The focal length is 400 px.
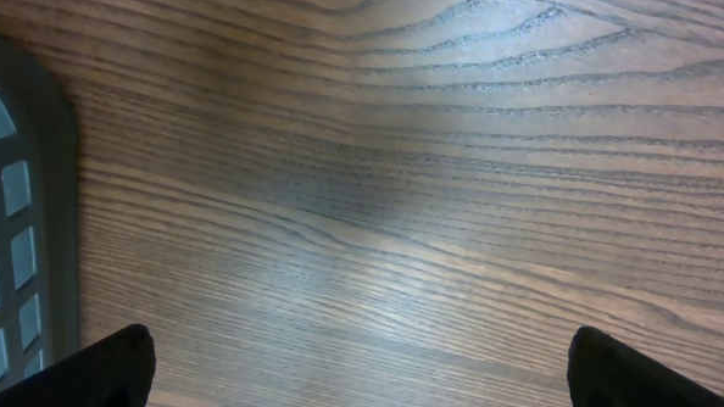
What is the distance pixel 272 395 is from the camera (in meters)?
0.273

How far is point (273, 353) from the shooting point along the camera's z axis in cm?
25.7

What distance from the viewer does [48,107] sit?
0.184 m

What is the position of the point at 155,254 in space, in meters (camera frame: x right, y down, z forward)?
(-0.123, 0.030, 0.232)

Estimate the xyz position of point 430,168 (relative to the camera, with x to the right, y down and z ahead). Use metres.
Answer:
(0.035, -0.018, 0.201)

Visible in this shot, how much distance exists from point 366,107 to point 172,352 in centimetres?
20.9

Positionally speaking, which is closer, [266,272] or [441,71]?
[441,71]

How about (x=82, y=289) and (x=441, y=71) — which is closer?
(x=441, y=71)

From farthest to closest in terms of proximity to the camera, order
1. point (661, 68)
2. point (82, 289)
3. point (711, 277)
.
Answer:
point (82, 289), point (711, 277), point (661, 68)

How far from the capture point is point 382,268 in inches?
8.91

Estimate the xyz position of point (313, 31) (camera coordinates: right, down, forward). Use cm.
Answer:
(-2.2, -7.8, 17.9)

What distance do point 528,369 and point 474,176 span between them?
0.138m

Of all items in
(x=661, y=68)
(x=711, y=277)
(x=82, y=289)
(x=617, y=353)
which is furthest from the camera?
(x=82, y=289)

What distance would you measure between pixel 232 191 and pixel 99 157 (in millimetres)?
73

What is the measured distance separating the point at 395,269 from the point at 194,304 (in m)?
0.128

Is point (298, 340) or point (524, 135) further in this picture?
point (298, 340)

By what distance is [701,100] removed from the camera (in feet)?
0.595

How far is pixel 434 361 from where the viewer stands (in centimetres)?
25.1

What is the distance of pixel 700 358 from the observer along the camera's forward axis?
239 mm

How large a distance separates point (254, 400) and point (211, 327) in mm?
68

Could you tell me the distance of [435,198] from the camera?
20.8 cm

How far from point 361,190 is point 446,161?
4.6 cm

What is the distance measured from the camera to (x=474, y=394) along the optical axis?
26.1 cm
